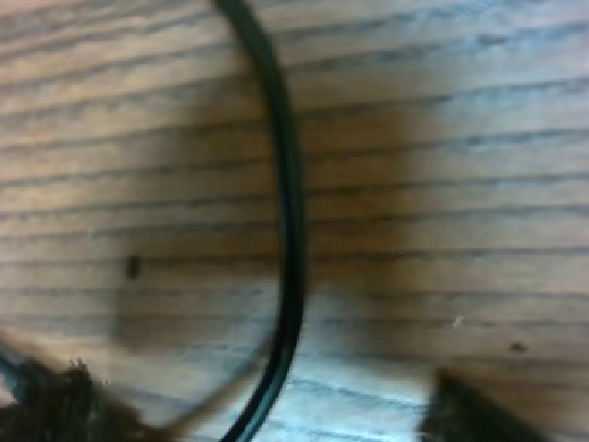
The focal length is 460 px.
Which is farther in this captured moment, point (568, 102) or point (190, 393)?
point (190, 393)

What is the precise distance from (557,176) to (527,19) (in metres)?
0.028

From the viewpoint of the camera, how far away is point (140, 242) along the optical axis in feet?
0.333

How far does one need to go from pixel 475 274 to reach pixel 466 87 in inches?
1.41

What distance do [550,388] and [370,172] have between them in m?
0.057

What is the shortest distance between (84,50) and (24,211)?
40 mm

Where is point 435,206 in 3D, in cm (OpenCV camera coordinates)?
(2.7, -0.3, 9.1)

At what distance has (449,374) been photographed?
0.097 meters

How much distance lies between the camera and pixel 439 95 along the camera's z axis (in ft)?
0.286

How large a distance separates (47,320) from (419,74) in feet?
0.332

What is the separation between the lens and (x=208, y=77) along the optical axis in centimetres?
9.2

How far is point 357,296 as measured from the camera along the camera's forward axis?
0.318ft

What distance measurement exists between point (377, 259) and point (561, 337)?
0.127 feet

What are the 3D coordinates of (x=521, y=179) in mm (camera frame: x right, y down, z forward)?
(42, -8, 88)

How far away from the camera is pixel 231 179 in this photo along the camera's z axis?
9.6cm

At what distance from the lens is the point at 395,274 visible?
9.5 cm

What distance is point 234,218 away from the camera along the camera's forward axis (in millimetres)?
97

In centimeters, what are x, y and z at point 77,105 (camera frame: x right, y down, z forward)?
(-4.7, -2.5, 9.7)

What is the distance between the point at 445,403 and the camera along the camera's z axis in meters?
0.083

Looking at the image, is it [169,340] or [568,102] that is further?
[169,340]
